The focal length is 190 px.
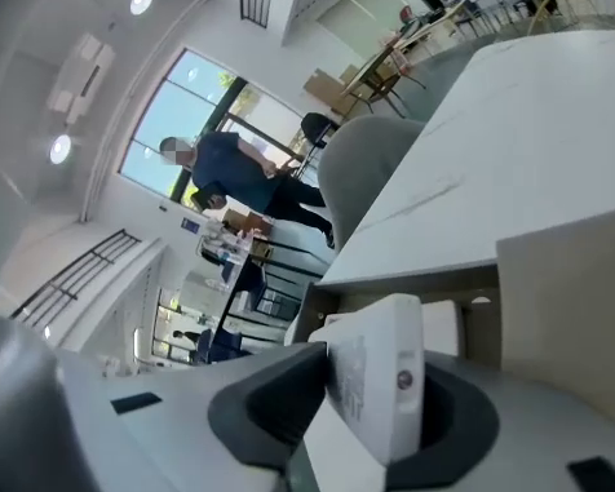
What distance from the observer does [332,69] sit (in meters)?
3.745

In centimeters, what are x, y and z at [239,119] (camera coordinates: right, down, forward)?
(-161.4, -278.6, 398.8)

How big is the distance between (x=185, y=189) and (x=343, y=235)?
5.015 meters

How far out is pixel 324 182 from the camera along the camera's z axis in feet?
1.670

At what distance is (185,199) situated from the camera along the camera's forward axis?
4.406 m

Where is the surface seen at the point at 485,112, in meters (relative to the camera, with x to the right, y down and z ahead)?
(0.191, -0.157, 0.138)

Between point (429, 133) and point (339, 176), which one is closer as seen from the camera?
point (429, 133)

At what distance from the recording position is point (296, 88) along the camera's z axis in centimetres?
381.5

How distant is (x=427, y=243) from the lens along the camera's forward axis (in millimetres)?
156

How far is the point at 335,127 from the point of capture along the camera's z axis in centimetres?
308.1

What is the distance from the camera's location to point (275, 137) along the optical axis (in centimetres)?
426.1

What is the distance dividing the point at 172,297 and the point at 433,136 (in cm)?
617.9

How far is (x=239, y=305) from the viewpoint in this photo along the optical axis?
7.647 ft

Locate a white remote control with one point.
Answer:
(379, 381)

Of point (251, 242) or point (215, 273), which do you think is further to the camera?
point (215, 273)

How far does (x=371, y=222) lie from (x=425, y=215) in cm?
8.5

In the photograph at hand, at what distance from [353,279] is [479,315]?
100mm
